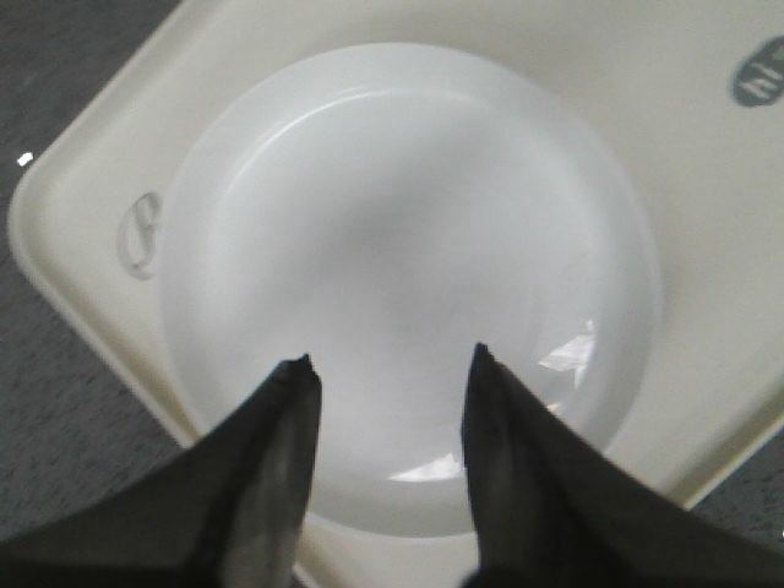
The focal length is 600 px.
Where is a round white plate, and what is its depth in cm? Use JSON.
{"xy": [396, 207], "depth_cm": 24.0}
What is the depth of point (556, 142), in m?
0.223
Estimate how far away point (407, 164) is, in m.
0.240
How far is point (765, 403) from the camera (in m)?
0.216
